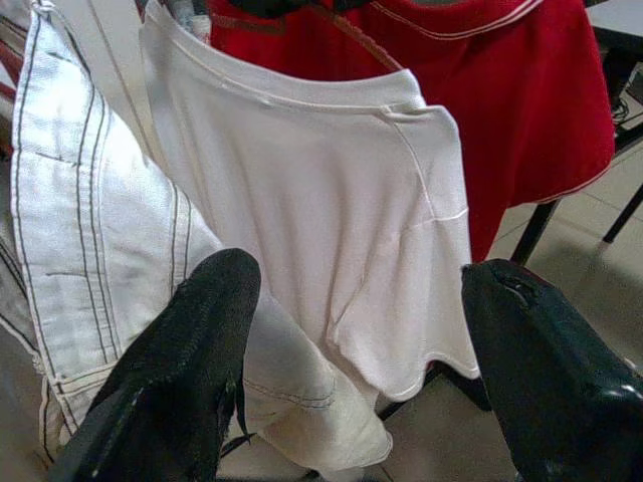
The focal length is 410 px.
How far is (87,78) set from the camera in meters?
0.17

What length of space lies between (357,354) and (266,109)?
0.24 m

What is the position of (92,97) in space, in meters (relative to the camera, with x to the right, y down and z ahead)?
(-0.094, -0.061, 0.166)

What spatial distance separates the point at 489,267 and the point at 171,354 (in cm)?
7.0

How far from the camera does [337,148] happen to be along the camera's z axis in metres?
0.32

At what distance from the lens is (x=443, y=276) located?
12.68 inches

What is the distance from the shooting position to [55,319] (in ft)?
0.57

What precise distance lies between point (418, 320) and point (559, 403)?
287 millimetres

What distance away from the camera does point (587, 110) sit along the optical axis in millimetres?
378

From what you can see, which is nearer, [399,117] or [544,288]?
[544,288]

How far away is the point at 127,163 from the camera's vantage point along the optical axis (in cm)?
16.8

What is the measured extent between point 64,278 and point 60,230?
21mm

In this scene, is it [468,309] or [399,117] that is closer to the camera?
[468,309]

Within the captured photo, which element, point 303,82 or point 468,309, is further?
point 303,82

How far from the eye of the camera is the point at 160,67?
1.350 ft

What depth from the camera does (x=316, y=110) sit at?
0.31m

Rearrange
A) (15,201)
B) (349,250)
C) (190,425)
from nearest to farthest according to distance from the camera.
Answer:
(190,425), (15,201), (349,250)

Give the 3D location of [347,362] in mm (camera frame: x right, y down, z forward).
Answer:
(25, 118, 415)

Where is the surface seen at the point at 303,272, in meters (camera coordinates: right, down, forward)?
(-0.019, 0.027, 0.416)

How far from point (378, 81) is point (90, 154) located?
17.7 cm

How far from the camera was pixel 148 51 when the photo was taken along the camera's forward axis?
41.3cm

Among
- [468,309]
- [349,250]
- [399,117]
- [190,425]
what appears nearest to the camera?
[190,425]
